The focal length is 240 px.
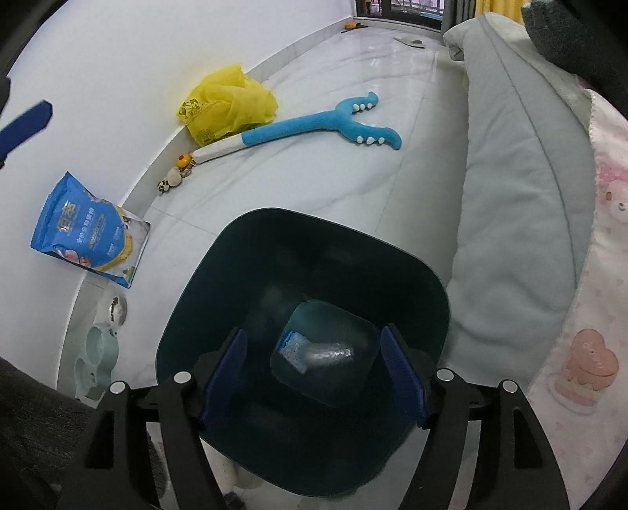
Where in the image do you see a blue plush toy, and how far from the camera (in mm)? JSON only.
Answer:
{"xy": [314, 125], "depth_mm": 623}

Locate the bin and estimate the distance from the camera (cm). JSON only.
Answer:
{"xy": [415, 274], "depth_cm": 19.2}

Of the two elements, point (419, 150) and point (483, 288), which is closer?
point (483, 288)

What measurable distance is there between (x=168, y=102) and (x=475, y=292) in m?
0.903

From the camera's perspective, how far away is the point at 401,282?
0.225 m

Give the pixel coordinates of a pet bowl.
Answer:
[96, 360]

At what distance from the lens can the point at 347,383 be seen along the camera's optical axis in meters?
0.393

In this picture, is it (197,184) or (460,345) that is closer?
(460,345)

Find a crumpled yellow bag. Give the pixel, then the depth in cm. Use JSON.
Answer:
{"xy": [227, 104], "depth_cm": 57.1}

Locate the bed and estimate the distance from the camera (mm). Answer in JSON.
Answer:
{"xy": [510, 195], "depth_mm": 143}

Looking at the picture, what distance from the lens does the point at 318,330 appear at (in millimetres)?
434

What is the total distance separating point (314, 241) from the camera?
242mm

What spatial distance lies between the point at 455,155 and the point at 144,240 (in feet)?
3.117

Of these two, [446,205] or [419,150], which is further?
[419,150]

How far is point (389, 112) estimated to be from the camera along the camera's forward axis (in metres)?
0.648

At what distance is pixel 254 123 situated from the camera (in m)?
0.652

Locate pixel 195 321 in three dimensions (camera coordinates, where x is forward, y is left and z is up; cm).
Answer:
(22.6, 12.4, -5.9)

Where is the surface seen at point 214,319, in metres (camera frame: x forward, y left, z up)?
(0.254, 0.113, -0.062)

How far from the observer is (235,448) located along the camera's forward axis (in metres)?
0.159

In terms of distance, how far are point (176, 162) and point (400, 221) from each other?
2.406 ft

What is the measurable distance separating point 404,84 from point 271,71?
605 millimetres

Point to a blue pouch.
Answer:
(92, 232)

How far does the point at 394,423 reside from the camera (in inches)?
6.68
